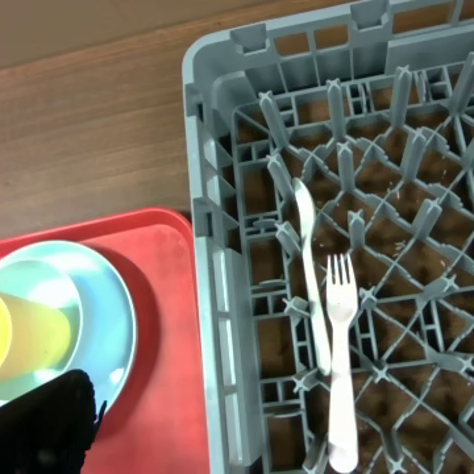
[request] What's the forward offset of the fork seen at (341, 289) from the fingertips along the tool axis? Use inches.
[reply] About 8.6 in, forward only.
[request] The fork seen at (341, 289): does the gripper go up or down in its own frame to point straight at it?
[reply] It's down.
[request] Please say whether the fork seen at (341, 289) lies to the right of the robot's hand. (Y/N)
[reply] Y
